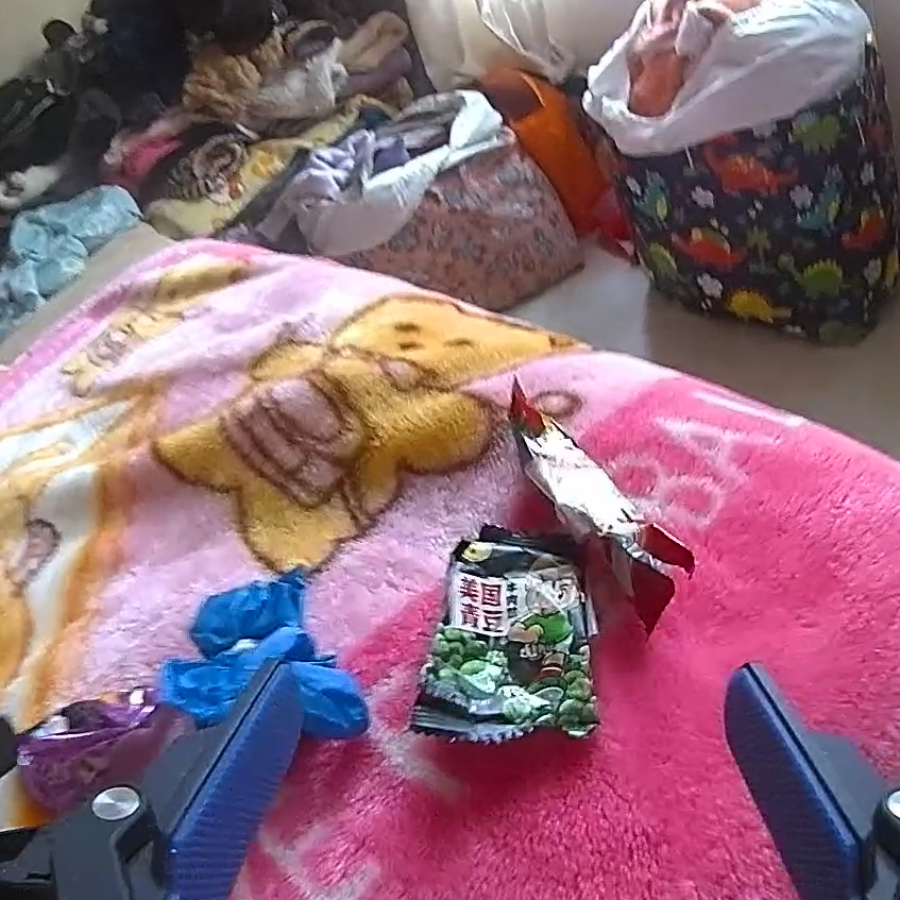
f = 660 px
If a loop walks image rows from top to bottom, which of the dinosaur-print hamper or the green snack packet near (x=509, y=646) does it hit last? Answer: The green snack packet
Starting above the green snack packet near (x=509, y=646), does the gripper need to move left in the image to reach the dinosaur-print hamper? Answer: No
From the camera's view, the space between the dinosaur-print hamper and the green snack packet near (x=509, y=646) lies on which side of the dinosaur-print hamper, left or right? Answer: Left
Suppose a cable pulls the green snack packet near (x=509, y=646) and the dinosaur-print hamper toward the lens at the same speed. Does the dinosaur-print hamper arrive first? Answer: No
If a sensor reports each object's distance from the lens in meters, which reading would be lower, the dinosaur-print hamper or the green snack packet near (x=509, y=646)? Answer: The green snack packet
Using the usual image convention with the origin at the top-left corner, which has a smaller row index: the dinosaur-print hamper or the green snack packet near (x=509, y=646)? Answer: The dinosaur-print hamper
